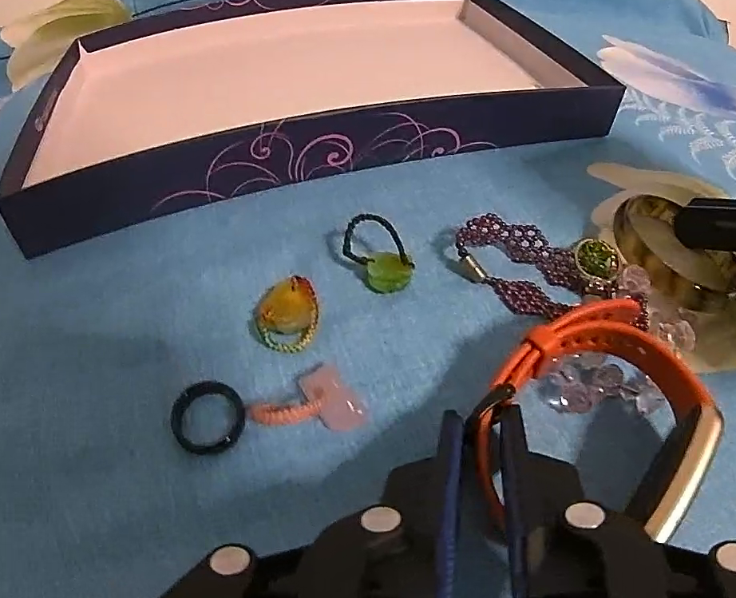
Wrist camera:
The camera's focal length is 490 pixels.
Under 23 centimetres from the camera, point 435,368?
Yes.
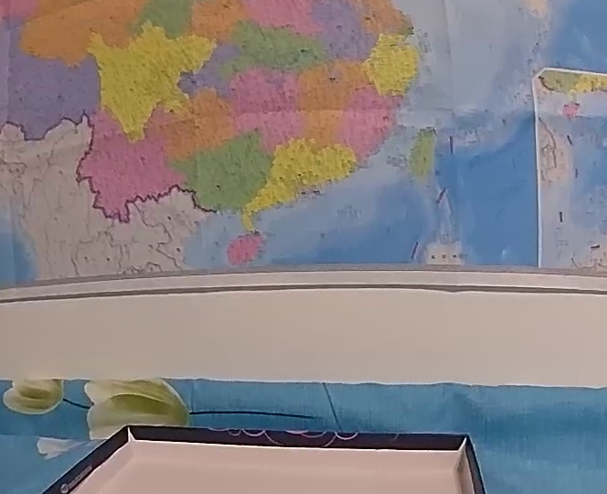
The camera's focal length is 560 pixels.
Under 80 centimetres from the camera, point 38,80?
Yes.
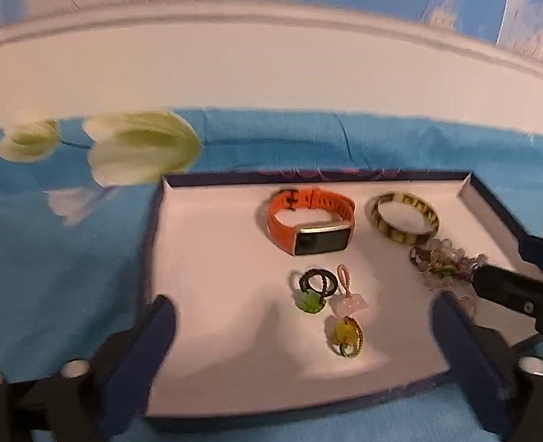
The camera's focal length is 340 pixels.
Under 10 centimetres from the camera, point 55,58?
No.
